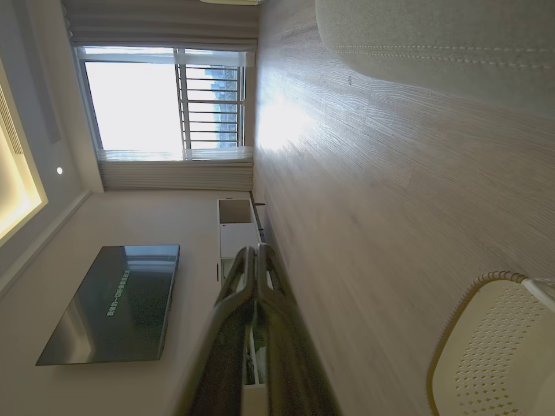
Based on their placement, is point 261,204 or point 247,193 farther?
point 247,193

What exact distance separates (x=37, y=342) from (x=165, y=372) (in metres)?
0.950

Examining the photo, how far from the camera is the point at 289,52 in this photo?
71.96 inches

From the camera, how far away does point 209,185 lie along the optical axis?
146.66 inches

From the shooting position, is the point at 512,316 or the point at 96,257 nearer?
the point at 512,316

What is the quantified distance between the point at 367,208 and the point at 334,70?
603 mm

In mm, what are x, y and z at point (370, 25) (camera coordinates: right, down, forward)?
(78, -153, 244)

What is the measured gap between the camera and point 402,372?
802 mm

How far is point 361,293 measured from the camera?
1017 millimetres

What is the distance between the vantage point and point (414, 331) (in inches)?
29.35

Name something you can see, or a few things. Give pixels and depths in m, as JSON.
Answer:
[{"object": "wall television", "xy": [115, 303], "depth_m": 1.917}, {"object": "white cabinet", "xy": [236, 231], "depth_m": 2.258}, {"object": "basket", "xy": [491, 347], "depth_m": 0.419}]

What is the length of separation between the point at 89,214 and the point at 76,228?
0.874 ft

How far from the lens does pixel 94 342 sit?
5.427 feet

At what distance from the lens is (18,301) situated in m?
2.004

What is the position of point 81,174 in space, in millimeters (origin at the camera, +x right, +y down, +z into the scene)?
(-2512, -432, 3453)

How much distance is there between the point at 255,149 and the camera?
11.387 ft

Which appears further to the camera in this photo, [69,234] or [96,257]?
[69,234]

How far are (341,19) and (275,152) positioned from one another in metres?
2.057
